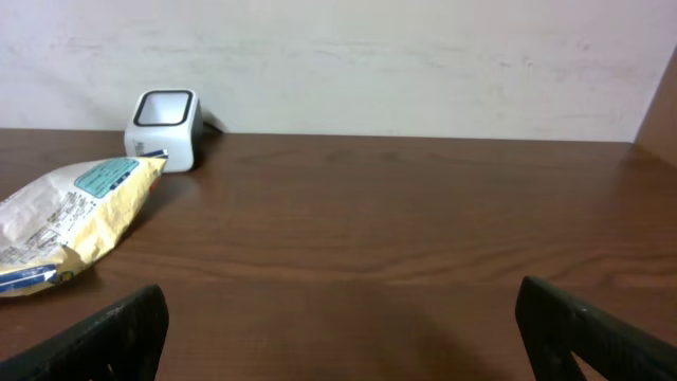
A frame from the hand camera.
**Distance between end-effector fingertips and the packet (inches)? A rough figure will do.**
13 in

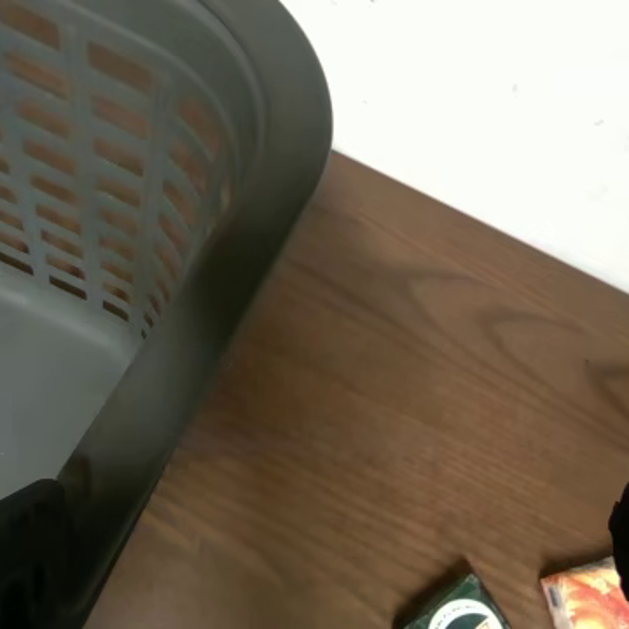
**Distance between end-effector fingertips and the grey basket at (x=25, y=145) (inches)? A rough figure will do.**
9 in

